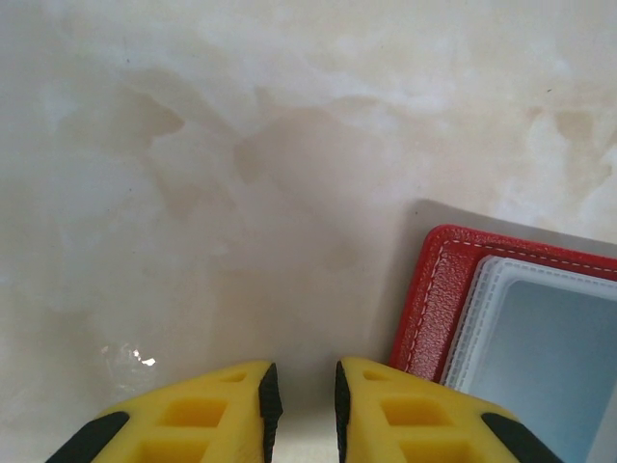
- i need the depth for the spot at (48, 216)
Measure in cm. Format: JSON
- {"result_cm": 7.8}
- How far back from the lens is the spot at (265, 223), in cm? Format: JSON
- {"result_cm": 8.4}
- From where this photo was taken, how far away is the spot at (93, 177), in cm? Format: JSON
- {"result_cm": 7.8}
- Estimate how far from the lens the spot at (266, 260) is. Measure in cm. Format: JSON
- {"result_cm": 8.6}
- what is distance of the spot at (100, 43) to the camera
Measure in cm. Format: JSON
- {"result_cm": 7.4}
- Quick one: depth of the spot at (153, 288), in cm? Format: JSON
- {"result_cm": 8.4}
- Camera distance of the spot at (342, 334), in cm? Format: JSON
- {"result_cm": 9.2}
